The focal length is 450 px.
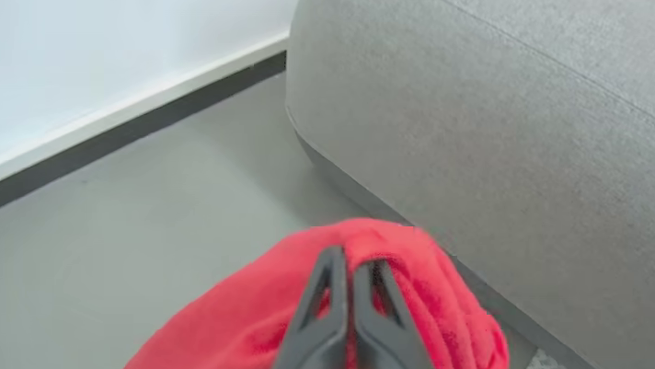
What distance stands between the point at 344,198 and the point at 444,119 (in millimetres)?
274

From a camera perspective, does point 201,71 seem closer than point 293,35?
No

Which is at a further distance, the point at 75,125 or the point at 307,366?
the point at 75,125

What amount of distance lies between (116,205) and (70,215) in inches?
2.28

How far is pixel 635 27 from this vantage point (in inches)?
13.79

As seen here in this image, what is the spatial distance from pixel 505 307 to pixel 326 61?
33.0cm

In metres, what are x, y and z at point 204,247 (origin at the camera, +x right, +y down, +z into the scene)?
(-0.159, 0.084, 0.582)

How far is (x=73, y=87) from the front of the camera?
0.576m

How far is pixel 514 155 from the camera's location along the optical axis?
1.227 ft

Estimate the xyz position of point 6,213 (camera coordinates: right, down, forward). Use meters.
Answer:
(-0.421, 0.038, 0.588)

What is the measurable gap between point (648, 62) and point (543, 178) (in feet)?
0.370

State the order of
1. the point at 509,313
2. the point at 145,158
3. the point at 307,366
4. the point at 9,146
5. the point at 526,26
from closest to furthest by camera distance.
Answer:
the point at 307,366, the point at 526,26, the point at 509,313, the point at 9,146, the point at 145,158

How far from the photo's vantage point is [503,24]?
0.372 metres

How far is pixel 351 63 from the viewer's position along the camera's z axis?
45.6 cm

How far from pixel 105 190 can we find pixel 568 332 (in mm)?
602

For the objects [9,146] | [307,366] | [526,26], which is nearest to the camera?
[307,366]

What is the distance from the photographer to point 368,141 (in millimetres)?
488

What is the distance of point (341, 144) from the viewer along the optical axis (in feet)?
1.720

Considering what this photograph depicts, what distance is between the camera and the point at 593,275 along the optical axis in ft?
1.199

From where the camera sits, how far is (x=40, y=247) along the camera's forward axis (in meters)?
0.558

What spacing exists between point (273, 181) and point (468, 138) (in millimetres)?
344

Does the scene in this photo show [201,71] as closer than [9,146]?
No

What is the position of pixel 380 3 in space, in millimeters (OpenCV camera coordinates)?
(49, -165, 422)
